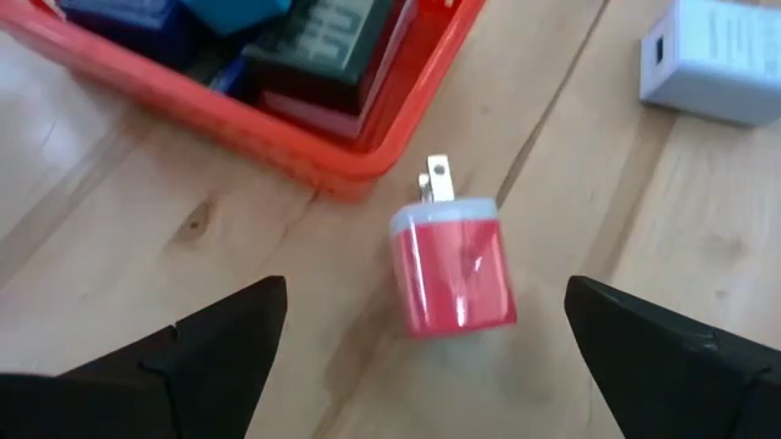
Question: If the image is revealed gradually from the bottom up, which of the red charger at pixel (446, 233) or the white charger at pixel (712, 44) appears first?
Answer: The red charger

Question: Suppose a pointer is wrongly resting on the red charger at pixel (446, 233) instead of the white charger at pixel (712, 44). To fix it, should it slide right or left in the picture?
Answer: Right

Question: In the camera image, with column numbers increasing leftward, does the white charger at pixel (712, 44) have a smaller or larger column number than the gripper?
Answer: Smaller

